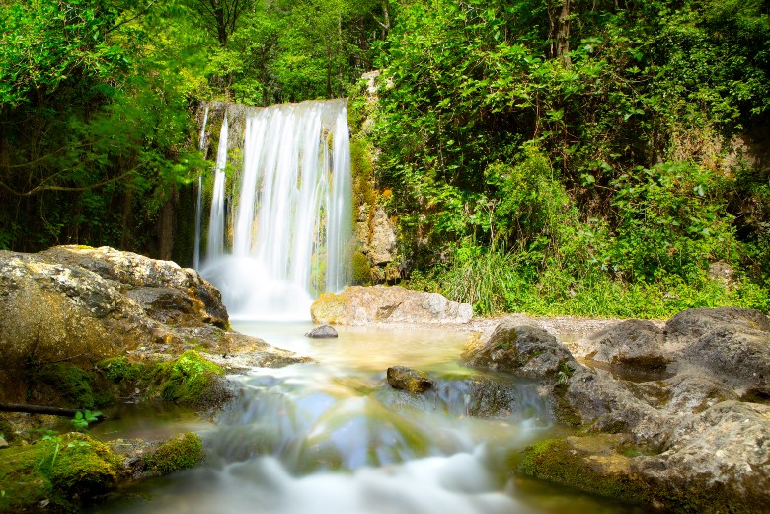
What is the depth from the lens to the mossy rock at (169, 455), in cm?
285.9
